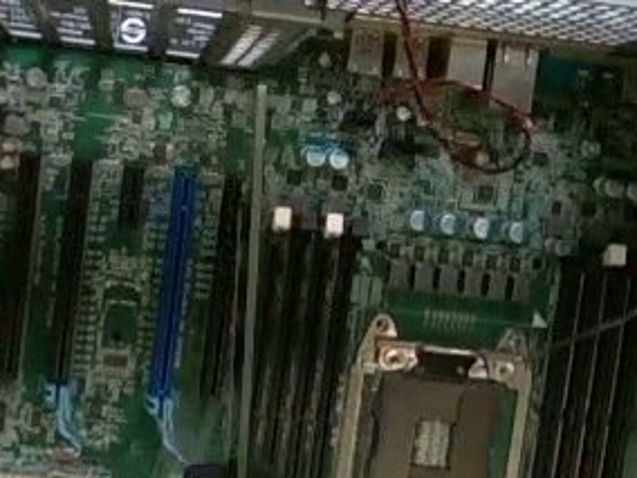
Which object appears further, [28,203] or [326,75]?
[326,75]

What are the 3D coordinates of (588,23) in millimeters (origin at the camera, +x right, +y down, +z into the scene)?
(80, -65, 285)

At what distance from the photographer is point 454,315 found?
38.2cm

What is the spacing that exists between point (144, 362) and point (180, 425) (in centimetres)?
3.0

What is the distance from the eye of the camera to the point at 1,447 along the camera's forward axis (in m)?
0.34

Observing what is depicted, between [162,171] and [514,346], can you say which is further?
[514,346]

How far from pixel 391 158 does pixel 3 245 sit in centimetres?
16.1

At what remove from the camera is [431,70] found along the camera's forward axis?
357mm

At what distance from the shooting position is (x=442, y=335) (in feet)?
1.25

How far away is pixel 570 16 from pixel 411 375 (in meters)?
0.17

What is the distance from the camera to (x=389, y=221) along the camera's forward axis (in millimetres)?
373

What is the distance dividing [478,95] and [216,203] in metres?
0.11

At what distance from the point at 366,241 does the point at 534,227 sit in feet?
0.23

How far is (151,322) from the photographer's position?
35.4cm

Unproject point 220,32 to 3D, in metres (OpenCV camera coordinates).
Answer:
(-0.031, -0.066, 0.281)

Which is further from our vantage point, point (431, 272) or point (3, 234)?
point (431, 272)

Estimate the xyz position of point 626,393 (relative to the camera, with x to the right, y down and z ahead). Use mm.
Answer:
(127, 65, 398)

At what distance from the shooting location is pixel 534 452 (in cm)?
39.5

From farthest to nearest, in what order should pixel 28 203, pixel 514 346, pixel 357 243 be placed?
pixel 514 346
pixel 357 243
pixel 28 203

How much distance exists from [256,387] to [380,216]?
86mm

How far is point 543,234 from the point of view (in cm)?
38.7

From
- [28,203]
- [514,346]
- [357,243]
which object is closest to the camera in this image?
[28,203]

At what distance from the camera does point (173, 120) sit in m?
0.35
